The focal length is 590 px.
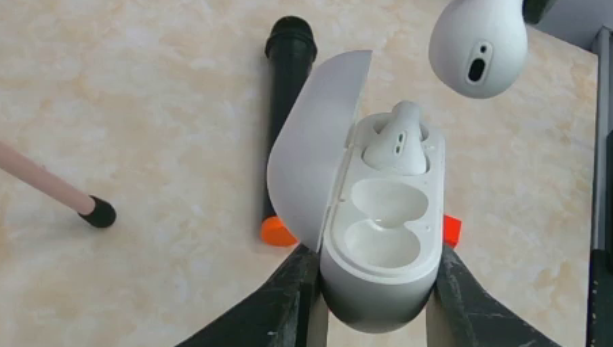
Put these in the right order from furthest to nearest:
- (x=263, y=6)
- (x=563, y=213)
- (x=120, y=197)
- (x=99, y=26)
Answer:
(x=263, y=6)
(x=99, y=26)
(x=563, y=213)
(x=120, y=197)

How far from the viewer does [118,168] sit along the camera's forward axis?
19.34 inches

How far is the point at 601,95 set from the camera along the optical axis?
26.72 inches

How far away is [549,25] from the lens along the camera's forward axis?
31.50 inches

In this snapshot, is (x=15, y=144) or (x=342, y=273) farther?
(x=15, y=144)

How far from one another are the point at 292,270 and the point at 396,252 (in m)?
0.022

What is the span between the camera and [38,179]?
0.386 metres

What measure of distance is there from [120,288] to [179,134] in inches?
5.92

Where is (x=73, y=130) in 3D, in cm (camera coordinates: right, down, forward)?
(-18.9, -3.5, 50.6)

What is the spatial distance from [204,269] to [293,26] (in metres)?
0.255

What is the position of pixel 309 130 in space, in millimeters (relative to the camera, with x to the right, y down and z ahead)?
(1, -8, 117)

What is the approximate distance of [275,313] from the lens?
0.314 ft

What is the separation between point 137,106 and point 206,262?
0.167 metres

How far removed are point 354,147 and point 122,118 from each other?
427 mm

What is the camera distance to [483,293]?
103 mm

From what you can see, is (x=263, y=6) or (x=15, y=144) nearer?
(x=15, y=144)

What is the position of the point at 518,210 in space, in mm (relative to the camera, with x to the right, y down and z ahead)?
(203, 36, 542)

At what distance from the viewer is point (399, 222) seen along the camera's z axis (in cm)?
12.2

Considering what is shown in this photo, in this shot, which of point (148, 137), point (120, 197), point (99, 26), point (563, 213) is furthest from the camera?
point (99, 26)

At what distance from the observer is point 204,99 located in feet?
1.822

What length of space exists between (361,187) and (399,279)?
23 mm

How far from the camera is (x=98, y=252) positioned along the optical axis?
0.443 meters

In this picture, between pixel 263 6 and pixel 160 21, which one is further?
pixel 263 6
